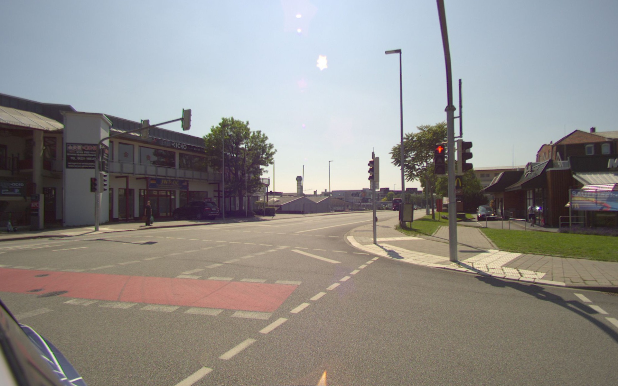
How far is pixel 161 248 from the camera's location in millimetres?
10350

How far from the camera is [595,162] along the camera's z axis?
77.3 ft

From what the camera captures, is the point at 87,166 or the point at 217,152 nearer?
the point at 87,166

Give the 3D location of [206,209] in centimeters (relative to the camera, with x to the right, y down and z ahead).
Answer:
(-896, 153, 2934)

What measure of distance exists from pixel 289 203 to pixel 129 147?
28.1m

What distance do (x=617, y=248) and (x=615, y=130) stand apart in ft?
252

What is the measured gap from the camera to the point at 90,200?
890 inches

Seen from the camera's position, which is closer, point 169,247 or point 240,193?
point 169,247

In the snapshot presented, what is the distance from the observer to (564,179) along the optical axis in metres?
24.4

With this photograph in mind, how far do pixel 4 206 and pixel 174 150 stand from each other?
1478 cm

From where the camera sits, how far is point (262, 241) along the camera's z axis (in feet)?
40.8

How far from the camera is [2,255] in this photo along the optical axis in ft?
28.7

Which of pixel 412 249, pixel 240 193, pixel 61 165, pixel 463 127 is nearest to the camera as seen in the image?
pixel 463 127

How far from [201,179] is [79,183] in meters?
13.2

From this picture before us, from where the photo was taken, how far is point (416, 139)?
96.4 ft

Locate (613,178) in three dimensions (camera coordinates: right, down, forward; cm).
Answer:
(2109, -89, 2192)

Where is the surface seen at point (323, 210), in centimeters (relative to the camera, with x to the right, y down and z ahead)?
(328, 316, 5538)

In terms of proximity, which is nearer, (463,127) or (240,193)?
(463,127)

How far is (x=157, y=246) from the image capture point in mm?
10608

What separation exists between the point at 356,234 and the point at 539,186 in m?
20.7

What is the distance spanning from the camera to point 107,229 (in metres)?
20.0

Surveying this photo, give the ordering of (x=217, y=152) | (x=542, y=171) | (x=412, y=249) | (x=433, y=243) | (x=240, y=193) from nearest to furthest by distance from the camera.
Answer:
(x=412, y=249) < (x=433, y=243) < (x=542, y=171) < (x=217, y=152) < (x=240, y=193)

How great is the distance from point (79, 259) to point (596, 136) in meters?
80.5
